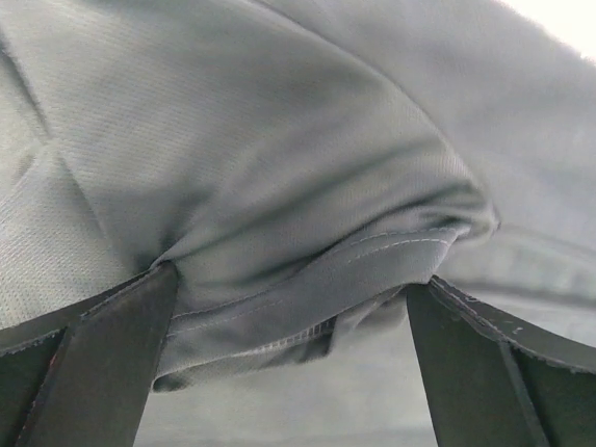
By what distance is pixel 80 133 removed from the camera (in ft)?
0.409

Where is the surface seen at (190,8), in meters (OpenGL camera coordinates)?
(-0.032, 0.064, -0.122)

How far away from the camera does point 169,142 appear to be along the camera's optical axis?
132 millimetres

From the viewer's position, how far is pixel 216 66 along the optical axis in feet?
0.429

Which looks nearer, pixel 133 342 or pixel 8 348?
pixel 8 348

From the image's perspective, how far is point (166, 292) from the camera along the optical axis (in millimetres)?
142

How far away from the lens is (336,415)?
194 mm

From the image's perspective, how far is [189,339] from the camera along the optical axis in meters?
0.145

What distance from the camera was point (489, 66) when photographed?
15.3cm

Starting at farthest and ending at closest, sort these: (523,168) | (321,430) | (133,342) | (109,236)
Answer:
1. (321,430)
2. (523,168)
3. (109,236)
4. (133,342)

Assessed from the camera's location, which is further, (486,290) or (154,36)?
(486,290)

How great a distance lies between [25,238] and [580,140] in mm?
220

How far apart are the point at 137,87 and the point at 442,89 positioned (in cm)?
10.8

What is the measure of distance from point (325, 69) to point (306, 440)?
169 millimetres

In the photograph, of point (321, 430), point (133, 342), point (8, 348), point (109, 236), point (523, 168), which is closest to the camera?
point (8, 348)

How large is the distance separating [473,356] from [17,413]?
0.089 m

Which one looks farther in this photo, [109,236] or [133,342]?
[109,236]

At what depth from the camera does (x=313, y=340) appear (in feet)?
0.555

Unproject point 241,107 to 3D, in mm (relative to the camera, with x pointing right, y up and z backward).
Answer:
(-19, 39, -137)

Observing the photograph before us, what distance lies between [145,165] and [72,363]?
66mm

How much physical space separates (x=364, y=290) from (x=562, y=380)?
9.2 cm

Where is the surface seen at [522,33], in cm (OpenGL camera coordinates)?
(8.4, 7.1, -15.0)

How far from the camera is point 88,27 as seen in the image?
118 millimetres
